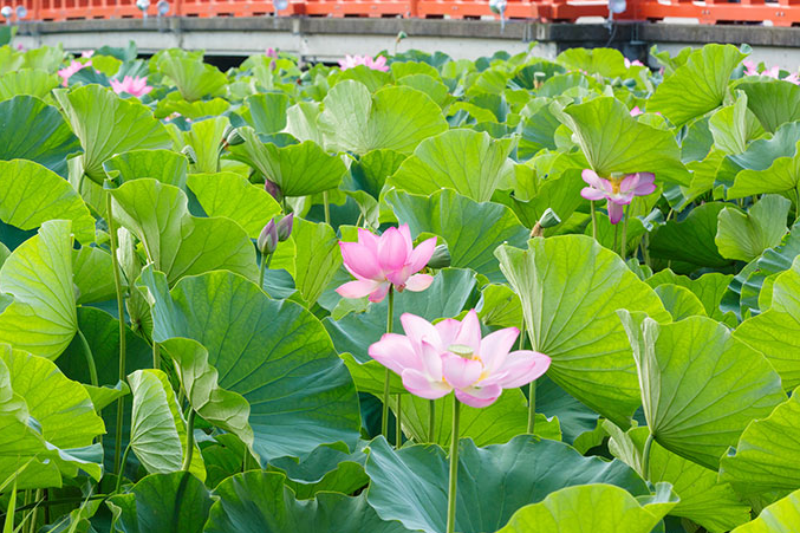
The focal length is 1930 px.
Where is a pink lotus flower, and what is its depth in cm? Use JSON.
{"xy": [456, 359], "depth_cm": 247.0}
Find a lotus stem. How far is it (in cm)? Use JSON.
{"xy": [388, 370], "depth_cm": 295.0}
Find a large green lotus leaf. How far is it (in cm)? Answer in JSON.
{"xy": [266, 362], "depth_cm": 293.2}
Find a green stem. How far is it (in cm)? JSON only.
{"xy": [123, 326], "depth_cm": 308.9}
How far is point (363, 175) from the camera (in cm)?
455.1
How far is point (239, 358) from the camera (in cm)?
294.1
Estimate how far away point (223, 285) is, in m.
2.917
